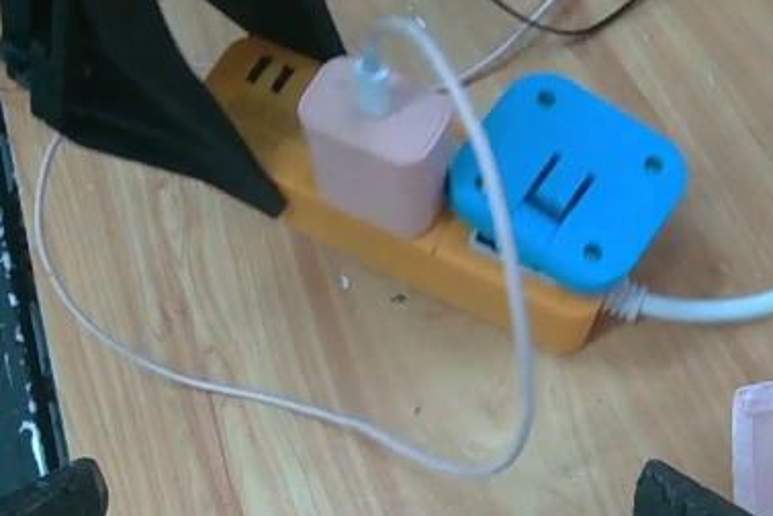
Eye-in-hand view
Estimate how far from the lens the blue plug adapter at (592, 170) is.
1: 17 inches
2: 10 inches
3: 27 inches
2: 10 inches

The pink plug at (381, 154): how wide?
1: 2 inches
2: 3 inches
1: 2 inches

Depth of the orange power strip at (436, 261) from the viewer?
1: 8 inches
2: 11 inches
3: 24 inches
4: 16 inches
2: 11 inches

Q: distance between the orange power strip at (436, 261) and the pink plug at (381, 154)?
2 inches

